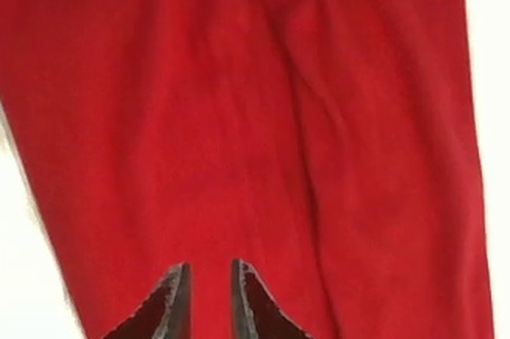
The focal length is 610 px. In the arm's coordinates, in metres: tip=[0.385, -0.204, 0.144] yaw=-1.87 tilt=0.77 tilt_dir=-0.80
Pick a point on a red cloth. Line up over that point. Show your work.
Red cloth: pixel (216, 8)
Spot straight below the gripper: (88, 184)
Error right in the picture ≈ 0.057 m
Error up in the picture ≈ 0.072 m
Picture right, in the arm's axes = (cos(yaw), sin(yaw)) = (cos(-1.87), sin(-1.87)) = (-0.295, -0.956)
Picture up, in the arm's axes = (-sin(yaw), cos(yaw)) = (0.956, -0.295)
Move = error right · picture right + error up · picture up = 0.057 · (-0.295, -0.956) + 0.072 · (0.956, -0.295) = (0.052, -0.076) m
Target = tip + move = (0.385, -0.204) + (0.052, -0.076) = (0.437, -0.280) m
Length of the move = √(0.052² + (-0.076)²) = 0.092 m
Already lined up (within 0.02 m)? 0.092 ≥ 0.02, so no
